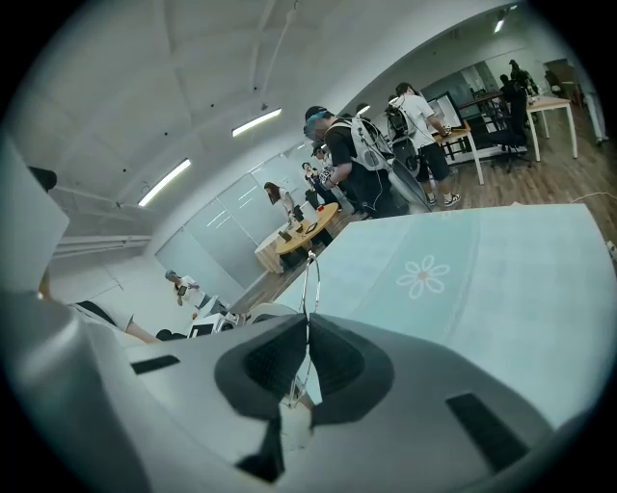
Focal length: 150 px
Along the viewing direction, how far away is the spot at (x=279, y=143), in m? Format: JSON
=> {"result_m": 3.65}
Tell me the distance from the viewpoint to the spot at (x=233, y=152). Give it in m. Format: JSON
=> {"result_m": 3.25}
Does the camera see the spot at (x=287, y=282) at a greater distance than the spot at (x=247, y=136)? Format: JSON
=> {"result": false}
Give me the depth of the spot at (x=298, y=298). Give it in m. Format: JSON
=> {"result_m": 0.67}
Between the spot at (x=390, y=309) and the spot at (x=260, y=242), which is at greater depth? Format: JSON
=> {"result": "spot at (x=260, y=242)"}
